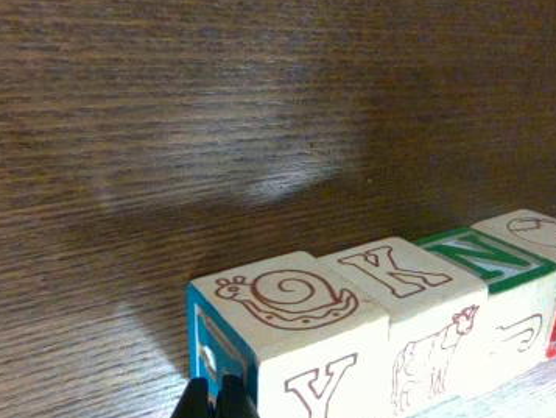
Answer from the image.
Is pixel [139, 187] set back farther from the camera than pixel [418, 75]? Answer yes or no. no
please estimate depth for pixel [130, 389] 111 millimeters
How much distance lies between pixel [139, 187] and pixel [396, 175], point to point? 69 millimeters
